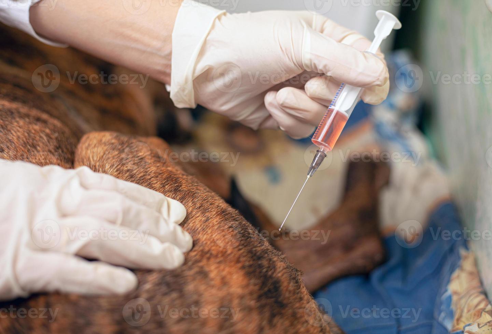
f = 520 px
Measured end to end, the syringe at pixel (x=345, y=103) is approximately 5.9 in.
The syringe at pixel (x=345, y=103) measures 0.5 in across.
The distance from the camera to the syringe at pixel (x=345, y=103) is 12.5 in.
